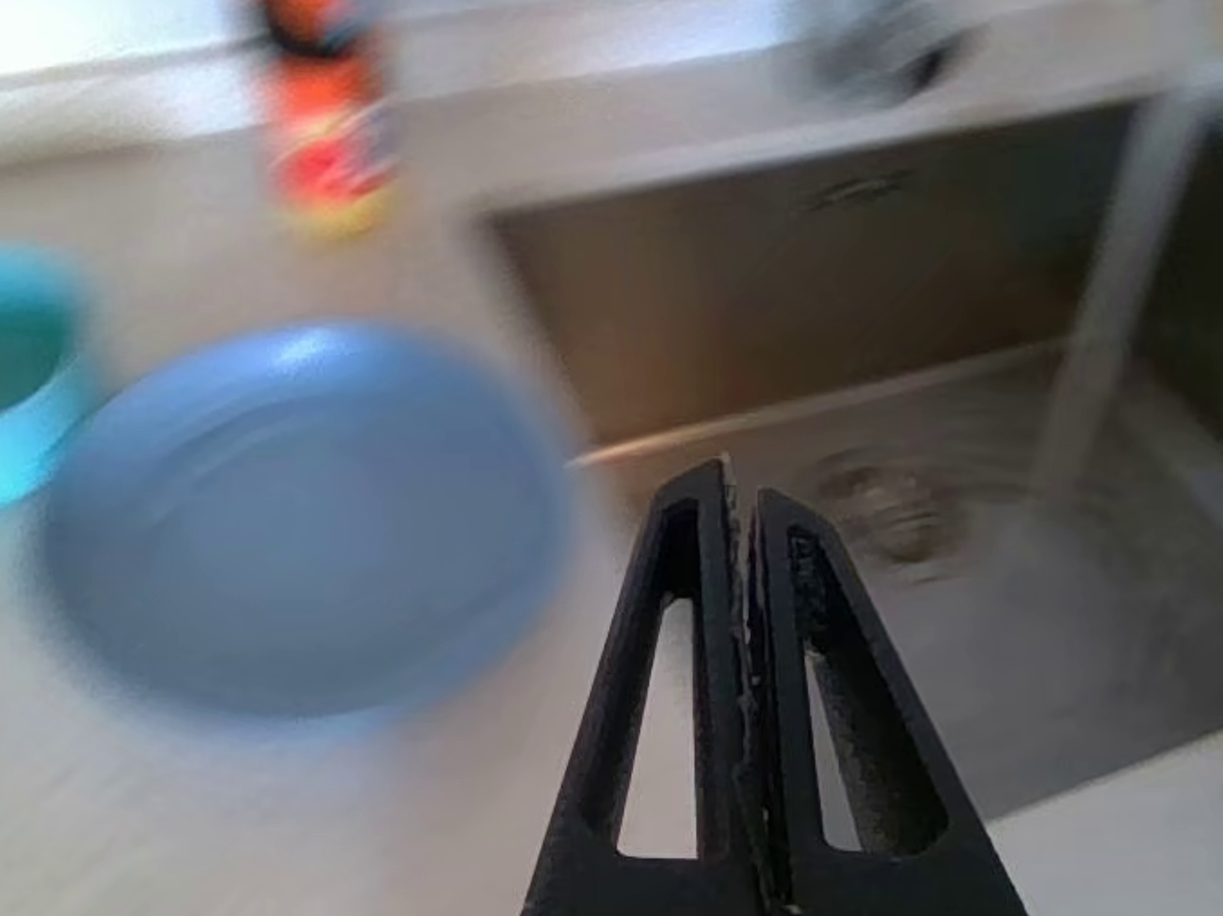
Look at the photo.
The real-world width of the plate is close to 21 cm.
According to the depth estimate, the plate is 50 cm from the camera.
